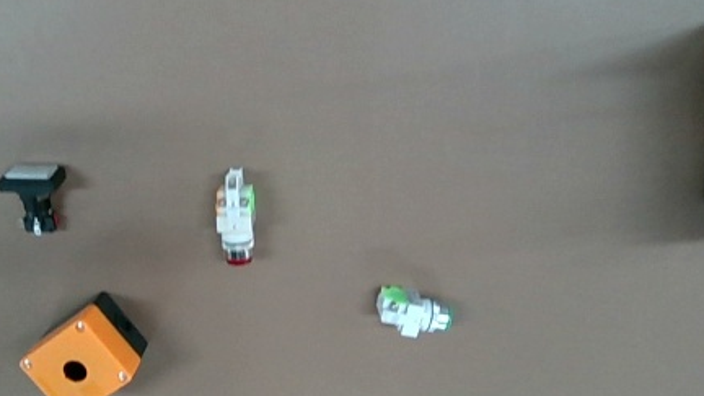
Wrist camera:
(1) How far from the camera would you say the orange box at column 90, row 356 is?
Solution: The estimated depth of the orange box at column 90, row 356 from the camera is 54.5 cm.
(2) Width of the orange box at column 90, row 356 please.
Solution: The real width of the orange box at column 90, row 356 is roughly 9.7 cm.
